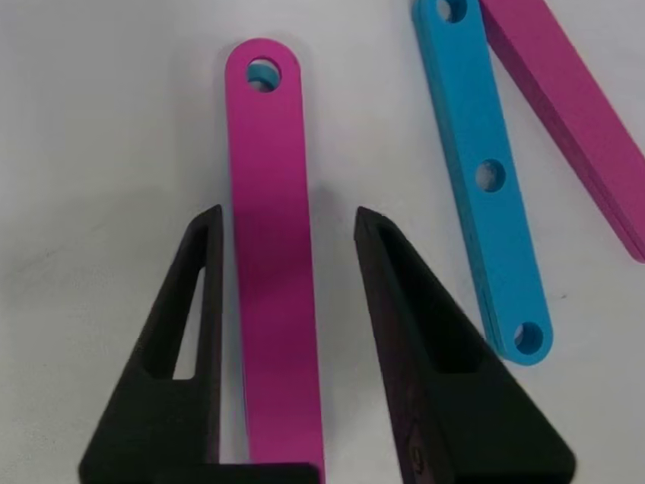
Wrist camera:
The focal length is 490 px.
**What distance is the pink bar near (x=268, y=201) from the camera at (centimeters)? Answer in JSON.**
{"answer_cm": 12.7}

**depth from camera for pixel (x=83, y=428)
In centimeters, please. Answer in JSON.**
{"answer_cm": 12.1}

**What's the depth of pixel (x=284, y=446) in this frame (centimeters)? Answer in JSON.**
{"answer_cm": 12.8}

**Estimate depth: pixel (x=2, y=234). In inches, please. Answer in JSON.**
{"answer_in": 4.5}

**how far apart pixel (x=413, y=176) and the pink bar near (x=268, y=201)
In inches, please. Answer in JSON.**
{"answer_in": 2.0}

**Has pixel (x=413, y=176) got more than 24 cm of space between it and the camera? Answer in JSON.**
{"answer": false}

